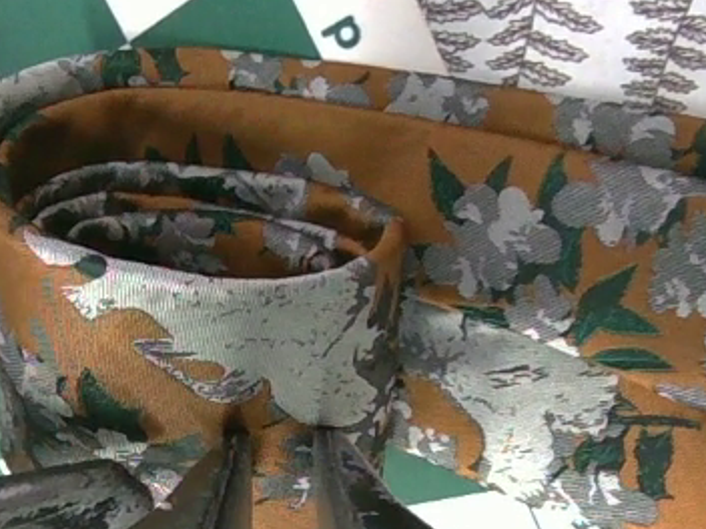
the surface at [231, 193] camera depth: 161 mm
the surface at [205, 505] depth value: 104 mm
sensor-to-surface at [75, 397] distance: 132 mm
